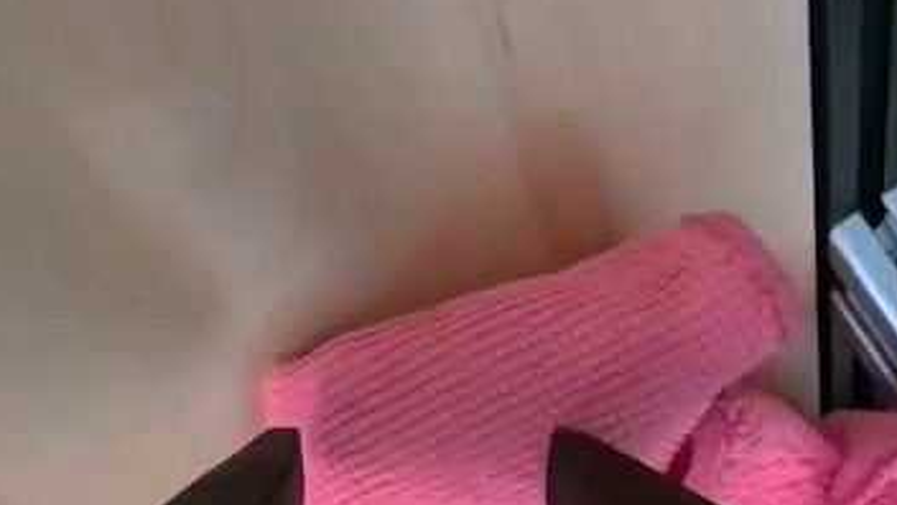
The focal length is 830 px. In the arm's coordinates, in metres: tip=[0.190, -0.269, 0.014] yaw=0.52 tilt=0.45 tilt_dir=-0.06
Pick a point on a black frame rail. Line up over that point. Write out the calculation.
Black frame rail: at (852, 118)
Where the gripper would land: (414, 440)
Error right in the picture: about 0.091 m
Error up in the picture: about 0.028 m
Picture right, in the arm's axes = (cos(yaw), sin(yaw)) = (cos(0.52), sin(0.52)) = (0.868, 0.497)
Picture up, in the arm's axes = (-sin(yaw), cos(yaw)) = (-0.497, 0.868)
Move = error right * picture right + error up * picture up = 0.091 * (0.868, 0.497) + 0.028 * (-0.497, 0.868) = (0.065, 0.070) m
Goal = tip + move = (0.190, -0.269) + (0.065, 0.070) = (0.255, -0.199) m
Length of the move = sqrt(0.065^2 + 0.070^2) = 0.096 m
Lined up already (within 0.02 m)? 0.096 >= 0.02, so no
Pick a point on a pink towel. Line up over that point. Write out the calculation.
Pink towel: at (431, 462)
Where the gripper would land: (414, 440)
Error right in the picture: about 0.002 m
Error up in the picture: about -0.005 m
Picture right, in the arm's axes = (cos(yaw), sin(yaw)) = (cos(0.52), sin(0.52)) = (0.868, 0.497)
Picture up, in the arm's axes = (-sin(yaw), cos(yaw)) = (-0.497, 0.868)
Move = error right * picture right + error up * picture up = 0.002 * (0.868, 0.497) + (-0.005) * (-0.497, 0.868) = (0.004, -0.003) m
Goal = tip + move = (0.190, -0.269) + (0.004, -0.003) = (0.194, -0.272) m
Length of the move = sqrt(0.004^2 + (-0.003)^2) = 0.005 m
Lined up already (within 0.02 m)? 0.005 < 0.02, so yes
